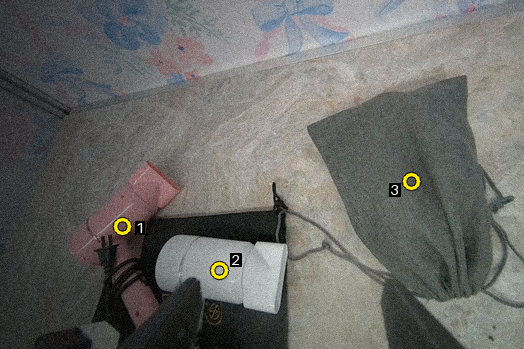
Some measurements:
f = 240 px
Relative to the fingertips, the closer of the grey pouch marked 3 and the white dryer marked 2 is the grey pouch.
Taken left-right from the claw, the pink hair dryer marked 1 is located 26 cm to the left.
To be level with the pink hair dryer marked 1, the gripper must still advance 22 cm.
